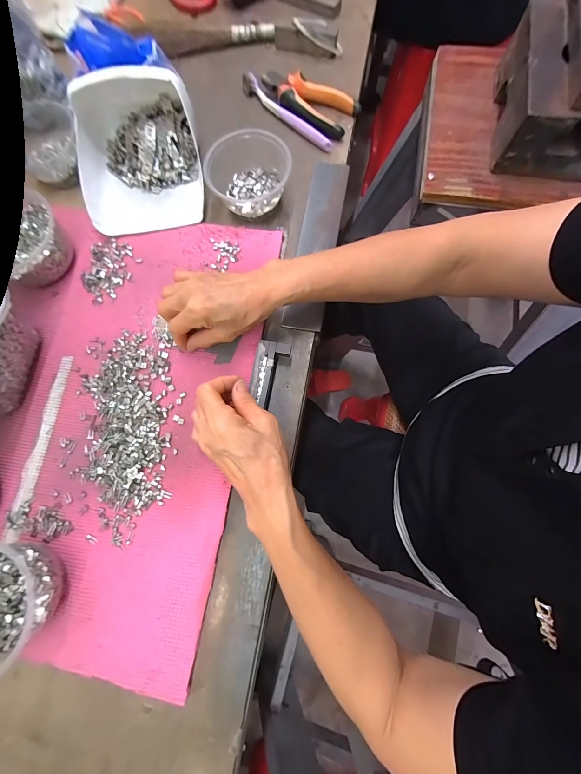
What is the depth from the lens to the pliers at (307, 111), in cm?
42.7
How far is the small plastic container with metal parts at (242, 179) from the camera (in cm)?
38.4
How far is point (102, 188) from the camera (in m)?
0.338
